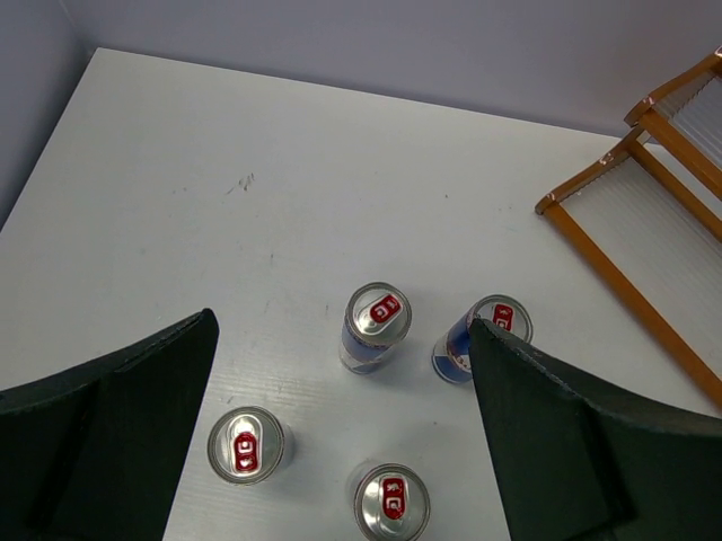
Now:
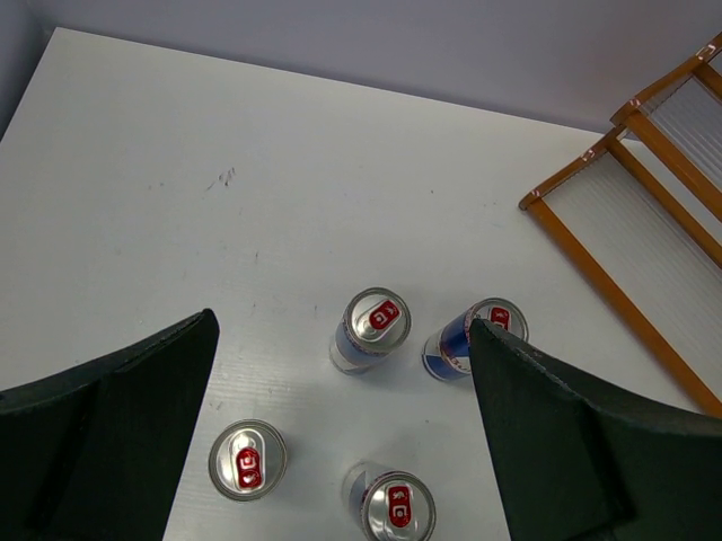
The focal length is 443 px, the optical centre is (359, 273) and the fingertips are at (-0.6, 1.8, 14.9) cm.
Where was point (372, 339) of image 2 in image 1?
[373, 332]
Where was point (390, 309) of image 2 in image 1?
[392, 303]
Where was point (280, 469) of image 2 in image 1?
[276, 455]
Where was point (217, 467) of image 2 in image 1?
[215, 450]
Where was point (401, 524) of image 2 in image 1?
[394, 516]
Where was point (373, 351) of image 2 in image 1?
[374, 344]
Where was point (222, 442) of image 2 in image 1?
[222, 426]
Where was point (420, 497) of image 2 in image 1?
[415, 490]
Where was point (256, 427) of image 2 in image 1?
[255, 413]
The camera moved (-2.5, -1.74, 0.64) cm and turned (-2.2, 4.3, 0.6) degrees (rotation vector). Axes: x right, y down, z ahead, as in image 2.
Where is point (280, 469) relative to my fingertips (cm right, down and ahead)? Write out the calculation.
In image 1: (276, 455)
Lens distortion: small
Corrected for the turn = (276, 455) rotated by (2.2, -4.3, -0.6) degrees = (244, 439)
Disparity in x = 244 - 280 = -36 px
Pixels from centre = 244 - 359 = -115 px
Depth = (focal length * move right - pixels from centre * move ahead) / disparity = (443 * (-2.5) - (-115) * 0.64) / (-36) = (-1107.5 - (-73.6)) / (-36) = -1033.9 / (-36) = 28.7 cm
Right of the camera = (x - centre x) * depth / focal length = (280 - 359) * 28.7 / 443 = -5.1 cm
Down from the camera = (y - centre y) * depth / focal length = (469 - 273) * 28.7 / 443 = 12.7 cm
Offset = (right, down, depth) - fingertips = (-5.1, 12.7, 28.7) - (-0.6, 1.8, 14.9) = (-4.5, 10.9, 13.8) cm
Between the fingers? no
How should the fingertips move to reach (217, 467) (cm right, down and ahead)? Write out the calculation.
In image 1: (215, 450)
Lens distortion: small
Corrected for the turn = (215, 450) rotated by (2.2, -4.3, -0.6) degrees = (182, 437)
Disparity in x = 182 - 217 = -35 px
Pixels from centre = 182 - 359 = -177 px
Depth = (focal length * move right - pixels from centre * move ahead) / disparity = (443 * (-2.5) - (-177) * 0.64) / (-35) = (-1107.5 - (-113.28)) / (-35) = -994.22 / (-35) = 28.4 cm
Right of the camera = (x - centre x) * depth / focal length = (217 - 359) * 28.4 / 443 = -9.1 cm
Down from the camera = (y - centre y) * depth / focal length = (467 - 273) * 28.4 / 443 = 12.4 cm
Offset = (right, down, depth) - fingertips = (-9.1, 12.4, 28.4) - (-0.6, 1.8, 14.9) = (-8.5, 10.6, 13.5) cm
Between the fingers? no
